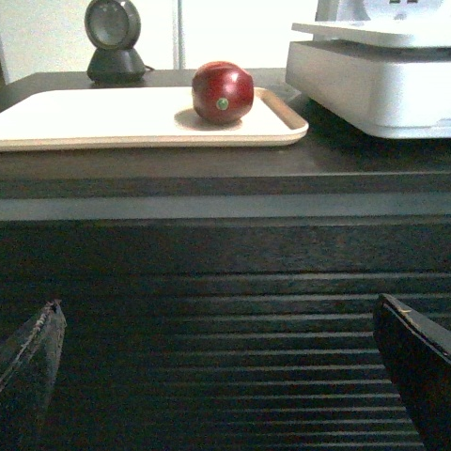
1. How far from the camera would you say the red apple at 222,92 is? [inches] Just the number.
14
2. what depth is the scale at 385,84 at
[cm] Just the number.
28
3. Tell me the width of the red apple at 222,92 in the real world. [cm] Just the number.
6
